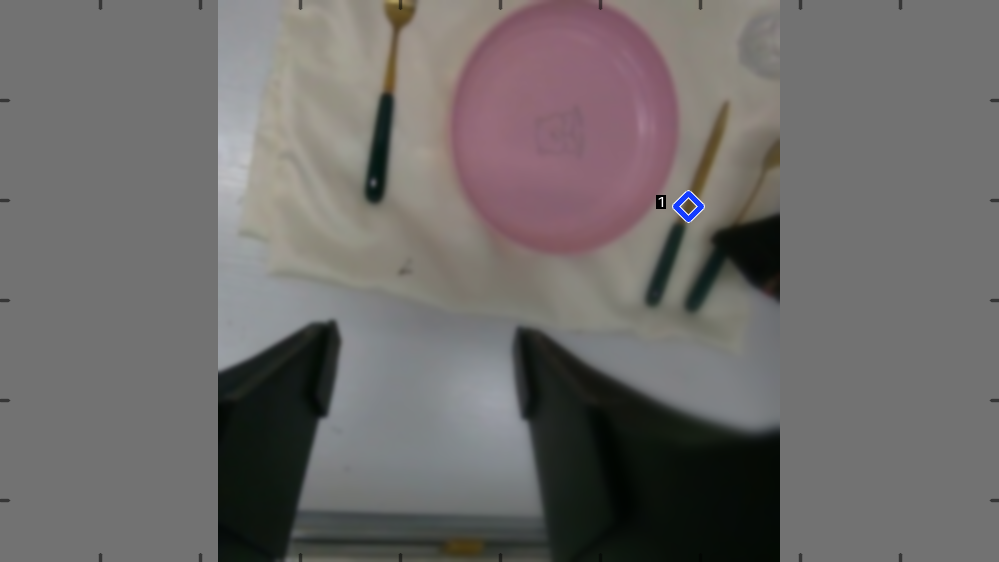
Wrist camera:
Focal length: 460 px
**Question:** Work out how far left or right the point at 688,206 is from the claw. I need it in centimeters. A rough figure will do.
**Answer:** About 23 cm to the right, I think.

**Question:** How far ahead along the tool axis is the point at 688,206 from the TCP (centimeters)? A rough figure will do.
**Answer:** 25 cm forward.

